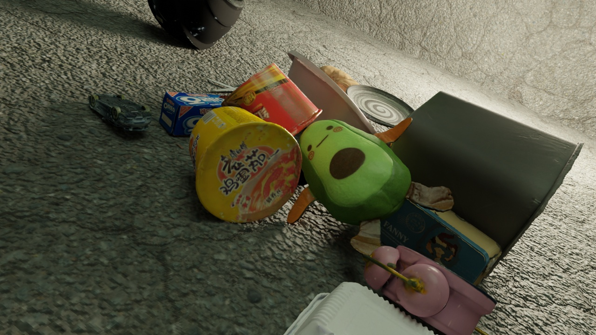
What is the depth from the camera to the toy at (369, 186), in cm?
59.1
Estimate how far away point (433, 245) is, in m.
0.575
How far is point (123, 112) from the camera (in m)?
0.633
